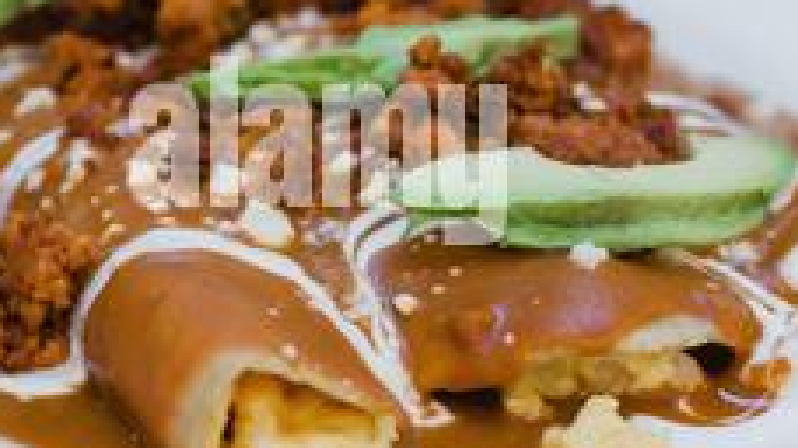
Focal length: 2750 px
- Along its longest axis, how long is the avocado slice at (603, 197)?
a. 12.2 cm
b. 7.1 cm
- b
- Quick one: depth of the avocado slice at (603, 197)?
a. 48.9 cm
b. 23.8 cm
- a
